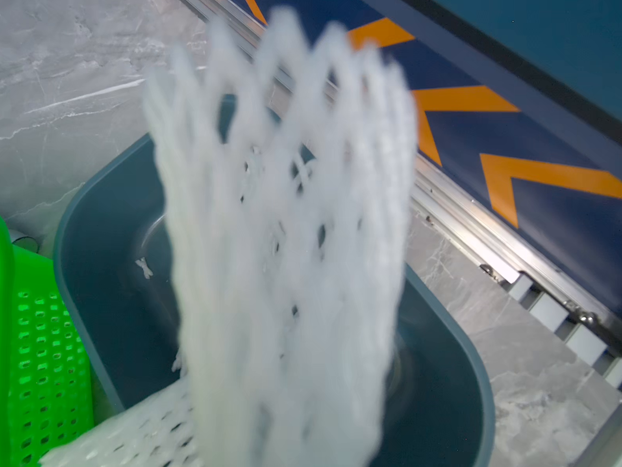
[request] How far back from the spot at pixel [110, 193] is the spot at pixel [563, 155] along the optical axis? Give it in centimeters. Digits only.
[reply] 2.9
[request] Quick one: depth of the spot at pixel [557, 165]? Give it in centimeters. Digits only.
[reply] 19.6
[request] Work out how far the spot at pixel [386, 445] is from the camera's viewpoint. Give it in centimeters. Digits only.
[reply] 17.6
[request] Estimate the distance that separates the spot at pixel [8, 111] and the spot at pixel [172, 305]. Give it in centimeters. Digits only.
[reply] 26.8
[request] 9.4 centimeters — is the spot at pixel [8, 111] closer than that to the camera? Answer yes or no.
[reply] no
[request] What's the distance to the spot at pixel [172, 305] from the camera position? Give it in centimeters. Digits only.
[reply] 19.5
